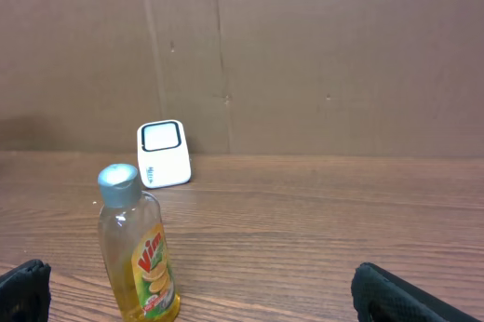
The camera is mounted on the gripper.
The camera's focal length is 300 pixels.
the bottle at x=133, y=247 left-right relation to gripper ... left
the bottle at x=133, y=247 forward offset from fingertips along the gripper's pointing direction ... 11.9 centimetres
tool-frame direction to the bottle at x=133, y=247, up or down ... down
